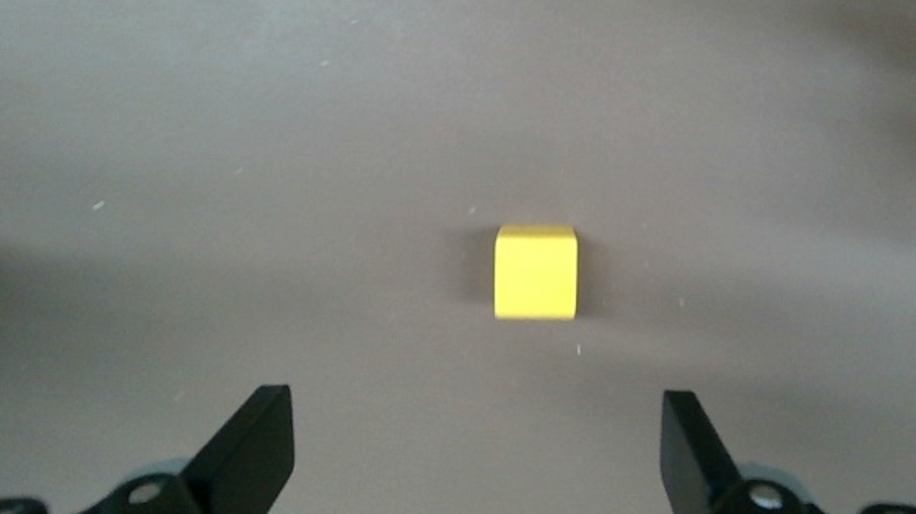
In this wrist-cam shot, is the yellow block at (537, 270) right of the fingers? Yes.
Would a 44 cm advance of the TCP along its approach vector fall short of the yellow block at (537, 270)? No.
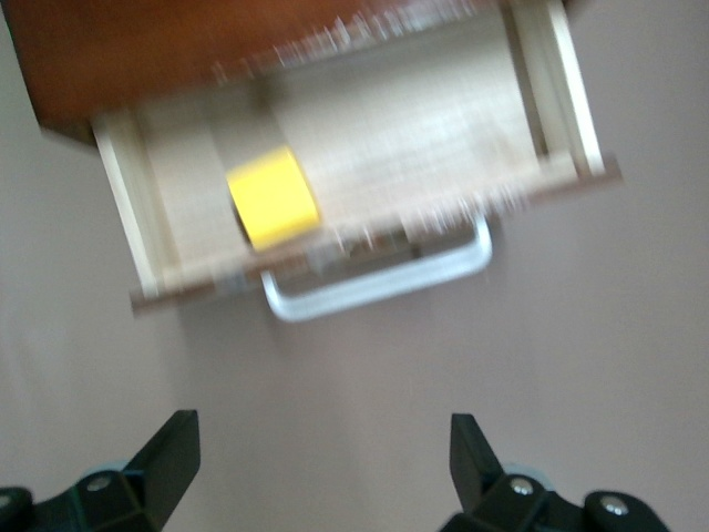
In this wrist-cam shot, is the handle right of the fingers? Yes.
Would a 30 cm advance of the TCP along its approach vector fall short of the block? No.
